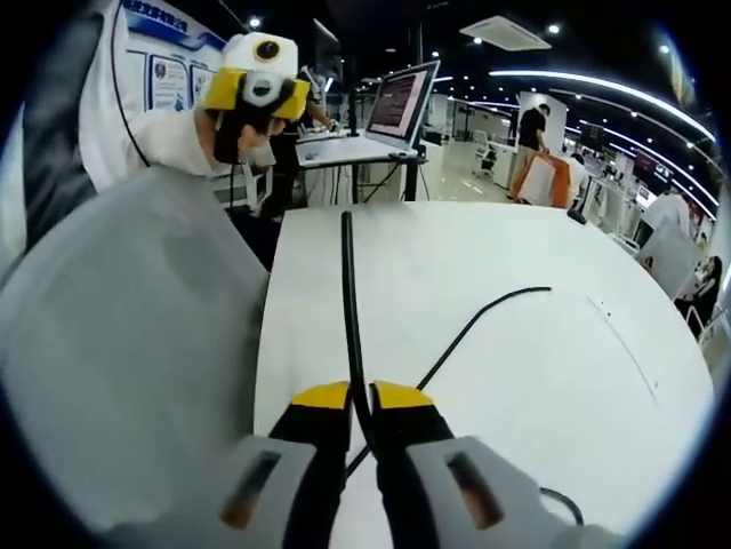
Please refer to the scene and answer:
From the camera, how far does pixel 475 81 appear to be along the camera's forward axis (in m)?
3.606

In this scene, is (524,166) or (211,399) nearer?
(211,399)

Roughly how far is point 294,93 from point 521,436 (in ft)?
1.091

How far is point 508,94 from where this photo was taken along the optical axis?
3.530 meters

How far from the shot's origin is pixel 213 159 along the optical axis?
0.698ft

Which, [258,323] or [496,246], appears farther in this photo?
[496,246]

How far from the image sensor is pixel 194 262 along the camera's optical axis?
23.9 centimetres

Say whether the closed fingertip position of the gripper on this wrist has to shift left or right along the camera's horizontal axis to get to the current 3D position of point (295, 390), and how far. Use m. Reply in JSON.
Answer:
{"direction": "left", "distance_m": 0.076}

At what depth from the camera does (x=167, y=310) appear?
0.185m

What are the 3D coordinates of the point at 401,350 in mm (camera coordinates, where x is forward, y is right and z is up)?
(264, 41, -86)

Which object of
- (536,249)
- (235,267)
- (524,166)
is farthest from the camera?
(524,166)

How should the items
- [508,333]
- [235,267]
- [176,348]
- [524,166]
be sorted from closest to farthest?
[176,348], [508,333], [235,267], [524,166]

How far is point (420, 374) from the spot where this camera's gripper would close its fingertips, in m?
0.132

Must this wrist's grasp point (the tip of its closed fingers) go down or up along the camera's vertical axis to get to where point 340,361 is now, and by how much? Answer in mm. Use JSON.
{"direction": "down", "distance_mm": 33}

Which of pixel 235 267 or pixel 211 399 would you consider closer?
pixel 211 399

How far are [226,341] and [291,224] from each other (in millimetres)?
334

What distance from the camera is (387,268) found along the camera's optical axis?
1.275 feet

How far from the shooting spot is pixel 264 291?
1.184 feet

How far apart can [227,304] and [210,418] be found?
0.148 meters

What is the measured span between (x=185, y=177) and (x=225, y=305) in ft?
0.604

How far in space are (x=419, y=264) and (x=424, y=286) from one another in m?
0.057

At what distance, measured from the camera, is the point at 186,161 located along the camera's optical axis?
0.204 meters

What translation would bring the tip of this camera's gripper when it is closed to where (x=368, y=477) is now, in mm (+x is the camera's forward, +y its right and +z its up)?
(26, -1, -110)

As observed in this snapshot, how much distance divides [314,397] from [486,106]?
6094 mm

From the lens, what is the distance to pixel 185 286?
0.715 ft

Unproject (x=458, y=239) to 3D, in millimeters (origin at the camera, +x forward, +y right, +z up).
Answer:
(469, 193, 74)

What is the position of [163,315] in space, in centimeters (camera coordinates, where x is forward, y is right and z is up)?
(17.9, -20.5, -4.1)
